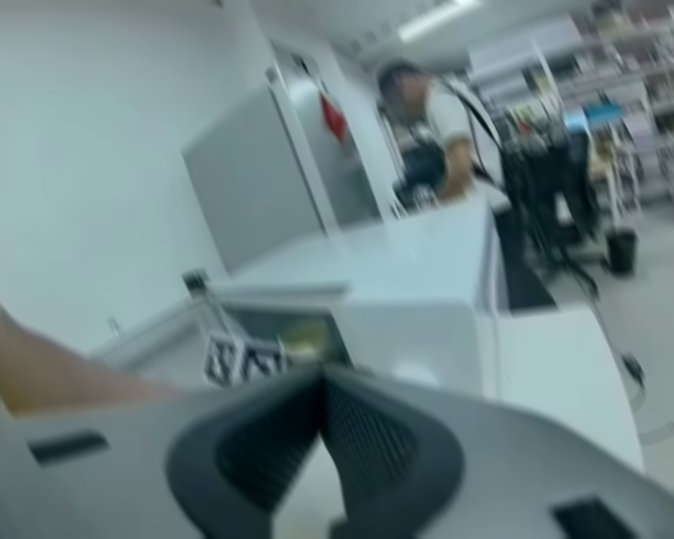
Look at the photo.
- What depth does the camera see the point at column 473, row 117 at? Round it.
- 0.79 m.
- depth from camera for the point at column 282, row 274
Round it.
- 0.33 m.
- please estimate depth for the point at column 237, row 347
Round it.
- 0.28 m.
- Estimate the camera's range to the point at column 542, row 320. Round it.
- 0.37 m.
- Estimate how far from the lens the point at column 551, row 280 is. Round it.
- 1.56 m.
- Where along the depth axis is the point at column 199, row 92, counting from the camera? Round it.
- 0.97 m.
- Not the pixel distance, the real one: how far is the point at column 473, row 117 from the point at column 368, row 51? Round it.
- 2.76 m.
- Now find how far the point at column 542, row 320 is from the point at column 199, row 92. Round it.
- 1.59 m.
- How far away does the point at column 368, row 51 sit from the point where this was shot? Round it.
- 2.46 m.
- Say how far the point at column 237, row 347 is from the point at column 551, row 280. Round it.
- 2.16 m.
